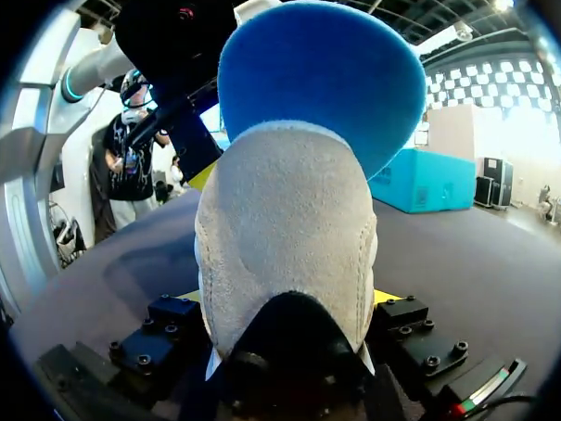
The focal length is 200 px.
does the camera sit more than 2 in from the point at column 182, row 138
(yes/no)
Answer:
yes
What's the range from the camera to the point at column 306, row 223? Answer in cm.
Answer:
5.8 cm
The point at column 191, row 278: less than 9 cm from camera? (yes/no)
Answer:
no
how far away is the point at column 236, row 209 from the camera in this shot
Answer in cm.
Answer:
6.1 cm
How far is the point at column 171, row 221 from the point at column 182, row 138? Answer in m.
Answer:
0.347 m
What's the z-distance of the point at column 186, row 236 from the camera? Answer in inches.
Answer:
11.7 in
